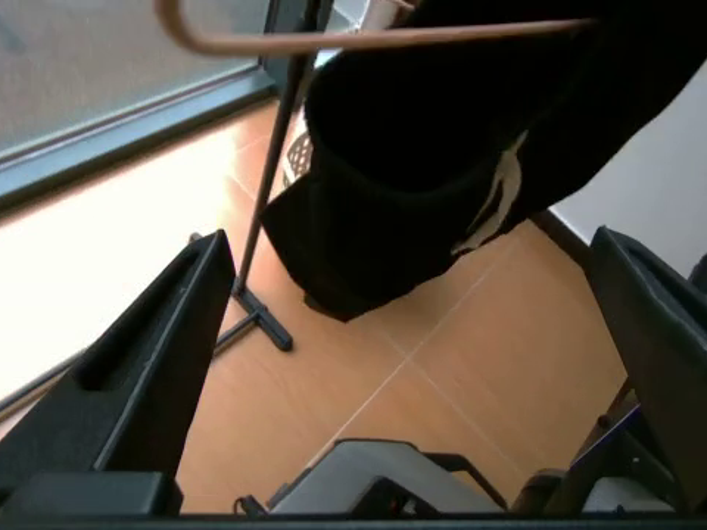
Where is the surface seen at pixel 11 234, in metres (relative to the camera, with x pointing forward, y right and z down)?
(1.145, -0.794, -0.070)

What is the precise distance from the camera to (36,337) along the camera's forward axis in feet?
3.468

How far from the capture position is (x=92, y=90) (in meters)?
1.219

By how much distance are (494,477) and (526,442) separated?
0.151 meters

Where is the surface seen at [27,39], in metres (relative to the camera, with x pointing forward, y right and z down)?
(1.006, -0.666, -0.463)

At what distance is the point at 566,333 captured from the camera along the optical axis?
1544 mm

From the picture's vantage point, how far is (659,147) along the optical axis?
1301 mm

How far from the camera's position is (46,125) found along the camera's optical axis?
1.199 metres

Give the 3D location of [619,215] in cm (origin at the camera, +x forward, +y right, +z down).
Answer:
(148.7, 85.4, -15.8)

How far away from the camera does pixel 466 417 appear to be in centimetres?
128.9

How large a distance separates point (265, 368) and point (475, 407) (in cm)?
58.3

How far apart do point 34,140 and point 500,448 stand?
1426 millimetres

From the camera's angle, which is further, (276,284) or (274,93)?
(274,93)

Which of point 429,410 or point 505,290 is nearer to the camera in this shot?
point 429,410

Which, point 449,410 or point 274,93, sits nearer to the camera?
point 449,410

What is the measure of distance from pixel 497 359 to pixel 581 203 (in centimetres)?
61.5

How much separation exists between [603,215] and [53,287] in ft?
5.152

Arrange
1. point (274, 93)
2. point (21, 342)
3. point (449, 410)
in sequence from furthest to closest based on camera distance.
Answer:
point (274, 93), point (449, 410), point (21, 342)

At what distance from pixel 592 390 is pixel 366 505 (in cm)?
94.3

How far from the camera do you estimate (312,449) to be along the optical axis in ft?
3.698

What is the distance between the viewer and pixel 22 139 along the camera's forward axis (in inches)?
46.33

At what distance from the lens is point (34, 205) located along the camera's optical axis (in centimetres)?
119.6

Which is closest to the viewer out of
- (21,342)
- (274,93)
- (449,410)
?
(21,342)
